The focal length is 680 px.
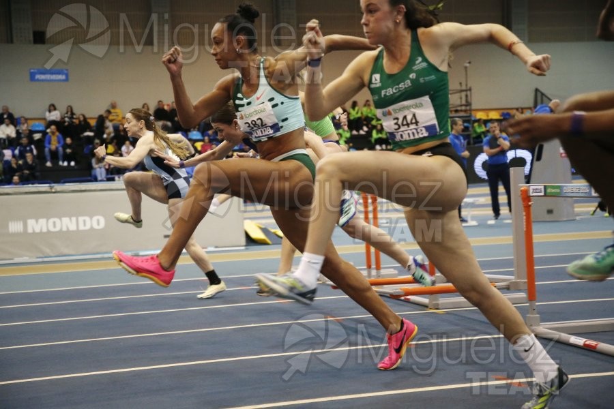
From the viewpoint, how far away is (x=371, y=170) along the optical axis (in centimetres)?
300

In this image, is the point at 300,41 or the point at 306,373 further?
the point at 300,41

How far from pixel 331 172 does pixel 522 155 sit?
13.8m

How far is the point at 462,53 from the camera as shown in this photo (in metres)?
27.4

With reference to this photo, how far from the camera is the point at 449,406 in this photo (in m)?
3.62

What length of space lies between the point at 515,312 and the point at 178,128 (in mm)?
19454

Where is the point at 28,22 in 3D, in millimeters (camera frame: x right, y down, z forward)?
(-9419, -6183, 23094)

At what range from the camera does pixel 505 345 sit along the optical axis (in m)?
4.88

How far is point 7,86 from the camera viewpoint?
22.9 m

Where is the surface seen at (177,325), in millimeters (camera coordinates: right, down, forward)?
(-1189, 1108, 6234)

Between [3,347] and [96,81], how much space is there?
19.7 meters

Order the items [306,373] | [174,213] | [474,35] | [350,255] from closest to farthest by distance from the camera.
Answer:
1. [474,35]
2. [306,373]
3. [174,213]
4. [350,255]

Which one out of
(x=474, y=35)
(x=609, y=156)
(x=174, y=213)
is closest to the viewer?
(x=609, y=156)

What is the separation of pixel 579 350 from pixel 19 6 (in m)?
23.1

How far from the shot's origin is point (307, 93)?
3311 mm

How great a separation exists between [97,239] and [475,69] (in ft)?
66.4

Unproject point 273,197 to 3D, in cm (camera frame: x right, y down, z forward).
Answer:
(-19, -4, 385)

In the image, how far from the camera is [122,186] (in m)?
11.4

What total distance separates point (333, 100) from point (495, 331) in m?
2.83

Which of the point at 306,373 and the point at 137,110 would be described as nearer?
the point at 306,373

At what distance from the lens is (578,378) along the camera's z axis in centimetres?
403

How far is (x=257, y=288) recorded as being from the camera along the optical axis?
8.16 m

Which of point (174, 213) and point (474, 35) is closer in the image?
point (474, 35)
